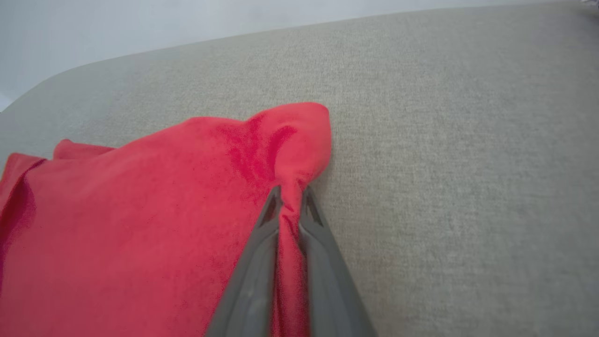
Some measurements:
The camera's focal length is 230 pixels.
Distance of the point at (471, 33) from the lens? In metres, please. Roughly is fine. 0.19
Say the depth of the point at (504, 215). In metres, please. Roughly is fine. 0.10
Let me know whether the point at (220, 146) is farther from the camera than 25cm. No
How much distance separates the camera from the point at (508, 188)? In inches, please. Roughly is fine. 4
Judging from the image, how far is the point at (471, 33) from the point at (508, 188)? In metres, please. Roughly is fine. 0.16
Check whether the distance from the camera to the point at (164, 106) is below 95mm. No
